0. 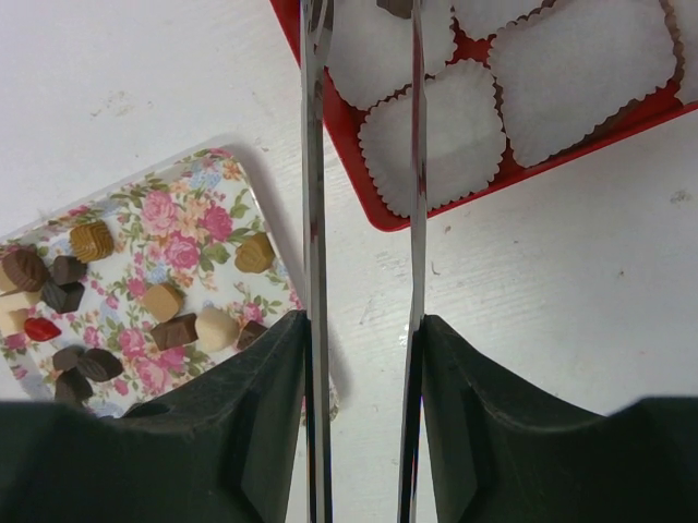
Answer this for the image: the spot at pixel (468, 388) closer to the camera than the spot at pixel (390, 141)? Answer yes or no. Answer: yes
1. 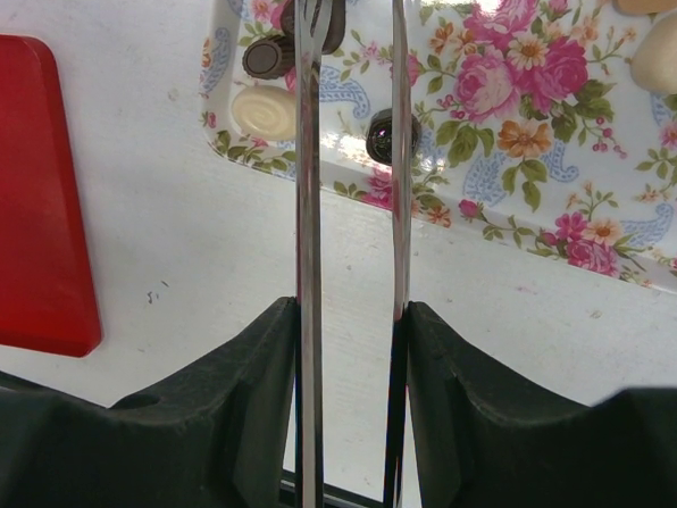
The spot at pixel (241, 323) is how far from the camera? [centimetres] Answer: approximately 31.8 cm
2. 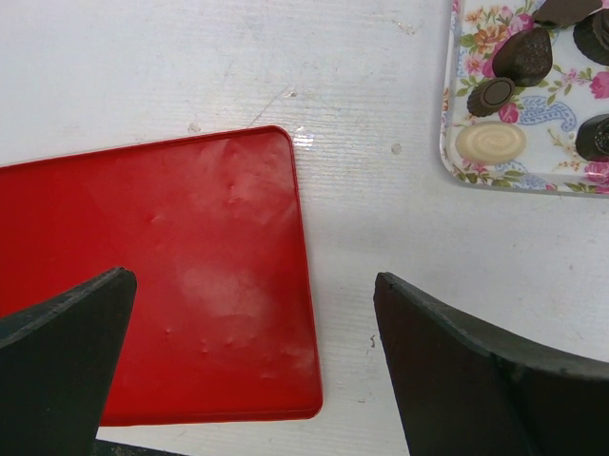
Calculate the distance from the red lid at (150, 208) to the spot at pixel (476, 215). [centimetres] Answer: approximately 22.1 cm
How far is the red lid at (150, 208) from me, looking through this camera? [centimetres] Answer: approximately 28.6 cm
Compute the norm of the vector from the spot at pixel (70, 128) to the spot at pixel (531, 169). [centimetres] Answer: approximately 31.3 cm
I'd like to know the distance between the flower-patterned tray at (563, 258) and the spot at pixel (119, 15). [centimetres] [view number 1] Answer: approximately 25.7 cm
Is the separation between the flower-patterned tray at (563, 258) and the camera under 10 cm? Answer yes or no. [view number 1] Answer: no
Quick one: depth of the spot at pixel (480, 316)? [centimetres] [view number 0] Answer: approximately 30.7 cm
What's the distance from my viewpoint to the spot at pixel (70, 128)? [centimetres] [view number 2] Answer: approximately 28.4 cm
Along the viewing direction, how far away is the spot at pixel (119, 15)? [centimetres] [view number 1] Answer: approximately 25.3 cm
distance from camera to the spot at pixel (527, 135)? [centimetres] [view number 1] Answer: approximately 23.4 cm
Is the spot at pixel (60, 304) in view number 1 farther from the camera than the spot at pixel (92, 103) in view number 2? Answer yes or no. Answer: yes
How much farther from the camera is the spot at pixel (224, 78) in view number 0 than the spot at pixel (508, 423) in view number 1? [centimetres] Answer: 27.0 cm
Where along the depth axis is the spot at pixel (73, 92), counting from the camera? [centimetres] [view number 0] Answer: approximately 35.3 cm
